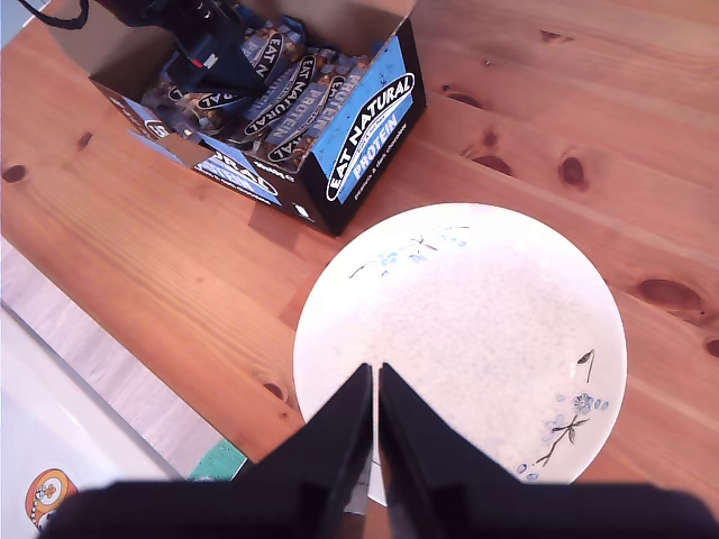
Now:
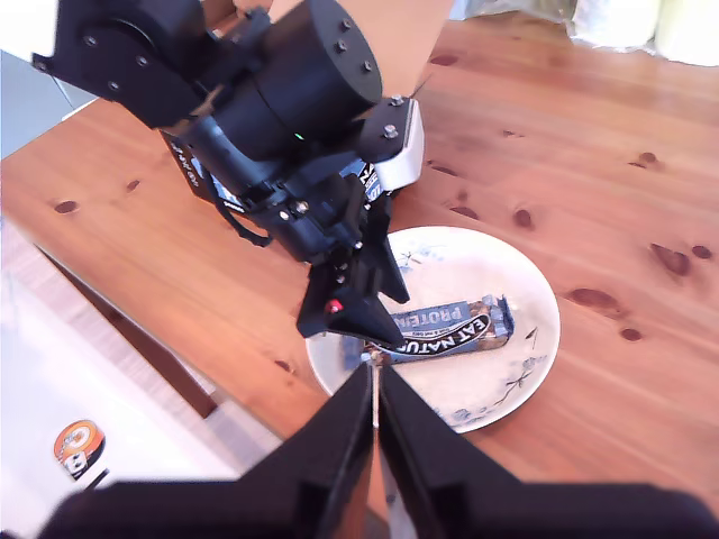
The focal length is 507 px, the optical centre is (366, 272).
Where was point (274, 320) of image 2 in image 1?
[261, 328]
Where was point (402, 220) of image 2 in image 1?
[410, 180]
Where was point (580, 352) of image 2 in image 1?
[650, 375]
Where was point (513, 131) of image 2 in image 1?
[558, 33]
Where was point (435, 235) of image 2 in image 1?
[454, 214]
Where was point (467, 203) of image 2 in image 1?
[497, 150]
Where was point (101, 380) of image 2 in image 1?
[68, 415]
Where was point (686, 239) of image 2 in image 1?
out of view
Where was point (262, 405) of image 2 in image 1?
[252, 445]
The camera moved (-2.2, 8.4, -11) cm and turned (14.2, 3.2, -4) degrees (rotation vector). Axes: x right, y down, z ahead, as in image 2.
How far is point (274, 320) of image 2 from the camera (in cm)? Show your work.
In image 1: (261, 328)
Lens distortion: small
With the camera's turn undone = (261, 328) rotated by (-14.2, -3.2, 4) degrees = (215, 454)
Disparity in y = 454 - 320 = 134 px
Pixels from centre = 454 - 272 = 182 px
Depth = (focal length * move down - pixels from centre * move ahead) / disparity = (507 * 8.4 - 182 * (-11)) / 134 = (4258.8 - (-2002)) / 134 = 6260.8 / 134 = 46.7 cm
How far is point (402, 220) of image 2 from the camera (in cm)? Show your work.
In image 1: (410, 180)
Lens distortion: small
With the camera's turn undone = (410, 180) rotated by (-14.2, -3.2, 4) degrees = (383, 309)
Disparity in y = 309 - 220 = 89 px
Pixels from centre = 309 - 272 = 37 px
Depth = (focal length * move down - pixels from centre * move ahead) / disparity = (507 * 8.4 - 37 * (-11)) / 89 = (4258.8 - (-407)) / 89 = 4665.8 / 89 = 52.4 cm
